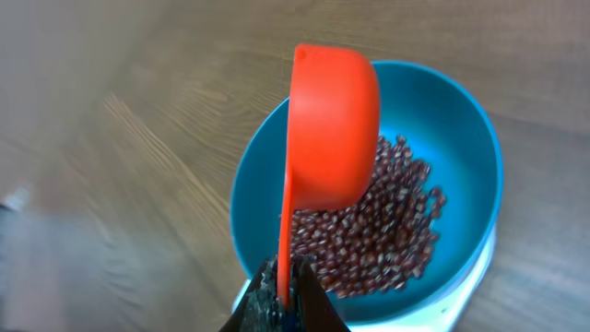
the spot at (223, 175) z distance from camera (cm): 39
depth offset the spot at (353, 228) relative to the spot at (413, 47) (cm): -12
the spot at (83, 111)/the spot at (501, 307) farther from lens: spot at (83, 111)
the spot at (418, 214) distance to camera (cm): 20
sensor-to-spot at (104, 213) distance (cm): 51
